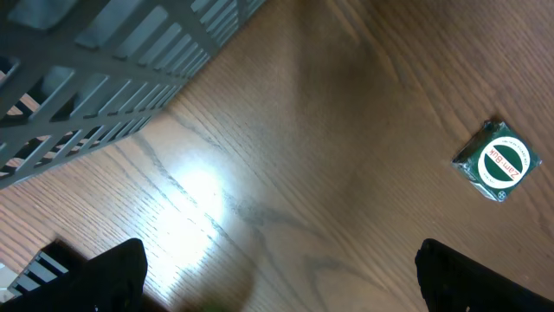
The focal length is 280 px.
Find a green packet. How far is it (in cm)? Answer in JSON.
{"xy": [495, 160], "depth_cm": 30.1}
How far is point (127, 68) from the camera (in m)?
0.139
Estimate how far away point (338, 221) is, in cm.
32.5
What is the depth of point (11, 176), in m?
0.135
